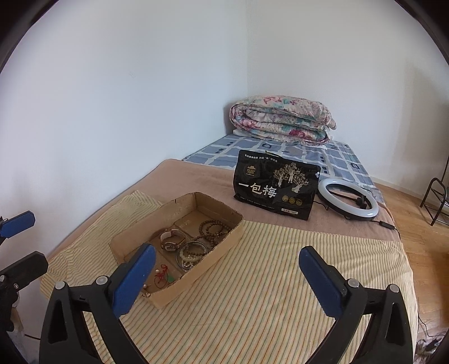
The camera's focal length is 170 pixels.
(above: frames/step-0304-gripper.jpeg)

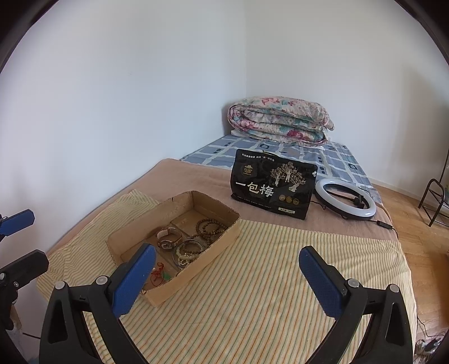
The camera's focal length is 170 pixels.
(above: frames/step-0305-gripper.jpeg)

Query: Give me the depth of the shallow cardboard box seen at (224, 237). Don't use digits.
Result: thirty-three centimetres
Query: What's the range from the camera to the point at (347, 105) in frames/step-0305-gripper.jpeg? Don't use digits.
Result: one hundred eleven centimetres
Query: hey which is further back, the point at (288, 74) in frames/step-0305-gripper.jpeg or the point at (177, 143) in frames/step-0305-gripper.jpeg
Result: the point at (288, 74) in frames/step-0305-gripper.jpeg
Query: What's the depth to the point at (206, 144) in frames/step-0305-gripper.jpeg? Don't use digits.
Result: one hundred seven centimetres
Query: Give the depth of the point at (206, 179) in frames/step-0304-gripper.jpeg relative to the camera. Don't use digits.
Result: sixty-three centimetres
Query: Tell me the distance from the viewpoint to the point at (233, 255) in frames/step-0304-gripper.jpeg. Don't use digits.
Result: thirty-five centimetres
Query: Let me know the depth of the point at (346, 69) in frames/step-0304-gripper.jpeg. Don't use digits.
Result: ninety-three centimetres
